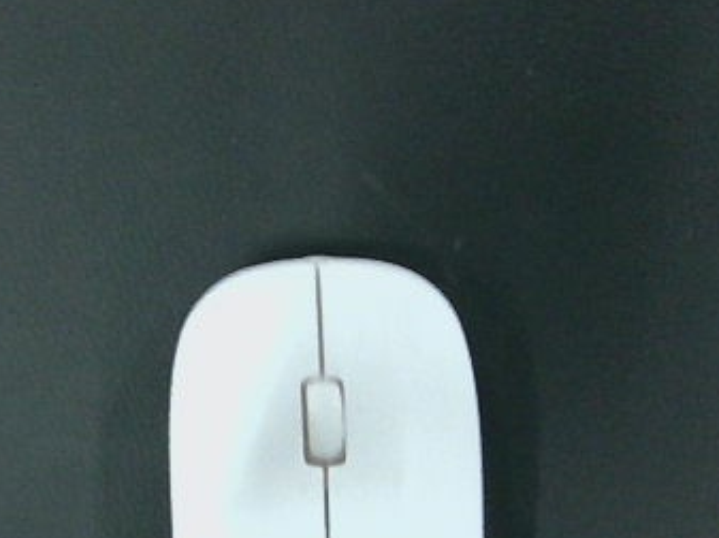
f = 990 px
How far is the point at (506, 88) from where the picture was taken (cm)? -> Roughly 18.7 cm.
What is the Euclidean distance between the point at (280, 274) and the point at (572, 9) (cm)? -> Roughly 7.1 cm.
For this image, determine the depth of the point at (280, 274). Answer in cm. -> Roughly 17.8 cm.
